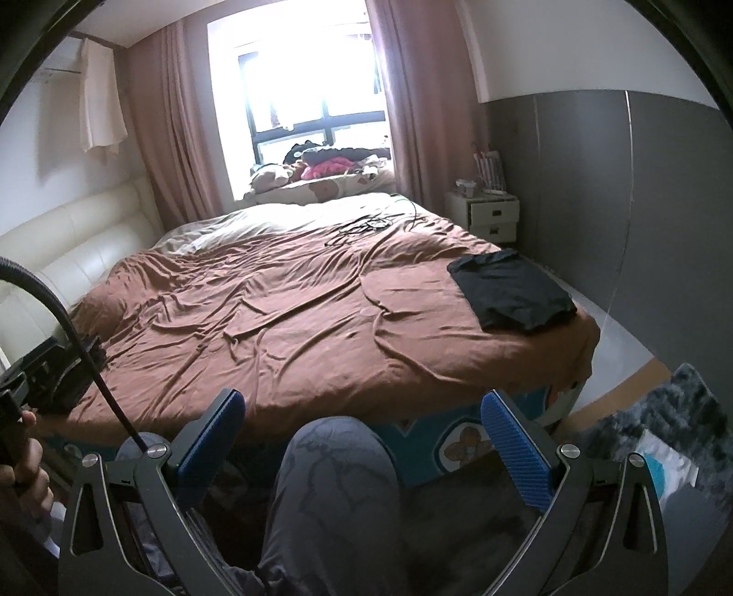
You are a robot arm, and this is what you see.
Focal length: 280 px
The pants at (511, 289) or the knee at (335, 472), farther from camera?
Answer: pants
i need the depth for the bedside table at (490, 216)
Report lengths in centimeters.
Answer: 181.3
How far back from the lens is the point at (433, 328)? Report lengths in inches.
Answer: 19.5
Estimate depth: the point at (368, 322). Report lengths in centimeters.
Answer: 53.0
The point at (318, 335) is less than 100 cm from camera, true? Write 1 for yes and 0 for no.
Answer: 1
